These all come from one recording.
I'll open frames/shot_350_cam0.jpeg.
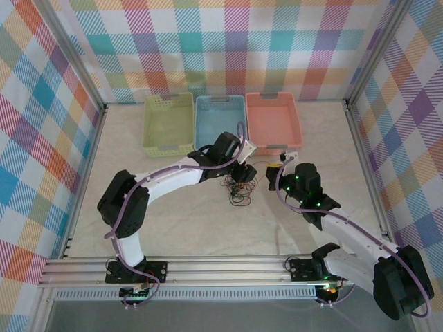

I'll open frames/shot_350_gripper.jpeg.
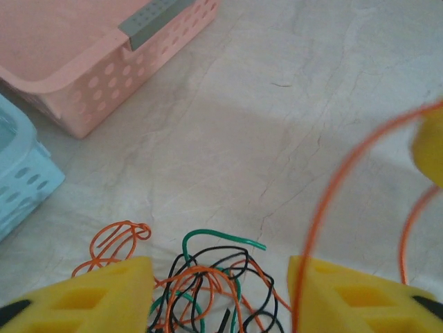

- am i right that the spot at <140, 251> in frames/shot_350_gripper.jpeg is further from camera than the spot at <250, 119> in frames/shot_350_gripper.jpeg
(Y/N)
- N.
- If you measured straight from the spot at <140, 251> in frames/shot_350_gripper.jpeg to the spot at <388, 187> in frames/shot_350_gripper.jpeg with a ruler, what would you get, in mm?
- 230 mm.
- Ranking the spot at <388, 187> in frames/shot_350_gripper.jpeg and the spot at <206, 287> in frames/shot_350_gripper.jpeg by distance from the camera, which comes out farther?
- The spot at <388, 187> in frames/shot_350_gripper.jpeg.
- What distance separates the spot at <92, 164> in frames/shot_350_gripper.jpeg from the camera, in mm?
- 216 mm.
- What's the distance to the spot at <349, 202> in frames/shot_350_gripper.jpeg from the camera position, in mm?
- 244 mm.
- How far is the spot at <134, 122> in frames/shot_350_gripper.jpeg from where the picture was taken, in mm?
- 233 mm.
